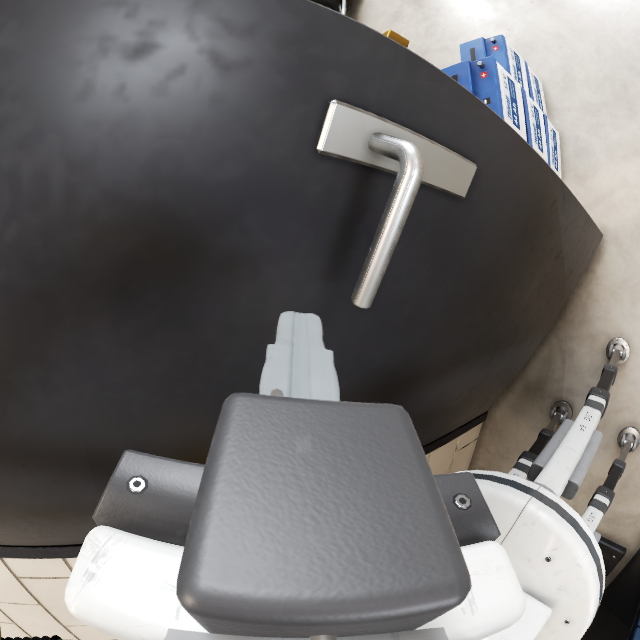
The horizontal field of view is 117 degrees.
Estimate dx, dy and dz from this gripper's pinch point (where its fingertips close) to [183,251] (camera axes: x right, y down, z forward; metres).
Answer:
(-0.093, -0.056, 0.052)

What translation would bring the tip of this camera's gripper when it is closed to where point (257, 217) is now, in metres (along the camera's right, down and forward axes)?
(-0.037, -0.083, 0.064)

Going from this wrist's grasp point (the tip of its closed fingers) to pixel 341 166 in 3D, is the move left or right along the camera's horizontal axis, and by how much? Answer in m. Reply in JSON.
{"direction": "right", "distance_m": 0.029}

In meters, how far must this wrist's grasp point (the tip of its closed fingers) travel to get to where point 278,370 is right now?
0.059

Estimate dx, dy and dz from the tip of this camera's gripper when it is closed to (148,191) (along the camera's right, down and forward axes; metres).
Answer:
(-0.105, -0.091, 0.011)

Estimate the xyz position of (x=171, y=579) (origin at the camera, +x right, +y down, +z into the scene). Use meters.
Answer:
(-0.023, 0.040, 0.033)

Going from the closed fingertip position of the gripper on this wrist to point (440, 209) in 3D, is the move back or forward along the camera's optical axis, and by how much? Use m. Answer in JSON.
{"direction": "forward", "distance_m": 0.151}

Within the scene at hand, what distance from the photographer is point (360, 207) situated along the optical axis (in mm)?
271

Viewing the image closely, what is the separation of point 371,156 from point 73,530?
783 millimetres

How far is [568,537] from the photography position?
0.181m

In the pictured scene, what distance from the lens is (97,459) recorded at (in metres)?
0.307

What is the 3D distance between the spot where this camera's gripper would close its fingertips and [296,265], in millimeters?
124

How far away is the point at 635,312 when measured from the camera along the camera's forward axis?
0.677m

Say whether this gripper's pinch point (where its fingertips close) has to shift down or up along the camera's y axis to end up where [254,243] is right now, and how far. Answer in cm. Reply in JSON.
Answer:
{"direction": "up", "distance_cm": 6.6}

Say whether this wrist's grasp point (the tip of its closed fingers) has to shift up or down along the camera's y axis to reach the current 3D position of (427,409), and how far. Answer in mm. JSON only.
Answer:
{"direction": "down", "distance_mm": 218}

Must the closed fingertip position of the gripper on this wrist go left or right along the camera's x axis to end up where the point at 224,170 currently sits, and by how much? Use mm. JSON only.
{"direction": "left", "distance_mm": 56}

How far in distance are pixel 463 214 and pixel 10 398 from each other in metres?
0.547

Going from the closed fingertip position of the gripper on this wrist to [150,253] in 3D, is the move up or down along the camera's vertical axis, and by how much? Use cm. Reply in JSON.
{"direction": "up", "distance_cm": 5.3}

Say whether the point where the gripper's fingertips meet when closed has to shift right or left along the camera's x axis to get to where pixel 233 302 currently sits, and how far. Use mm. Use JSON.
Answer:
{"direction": "left", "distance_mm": 66}

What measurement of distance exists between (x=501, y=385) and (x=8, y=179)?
1341 millimetres
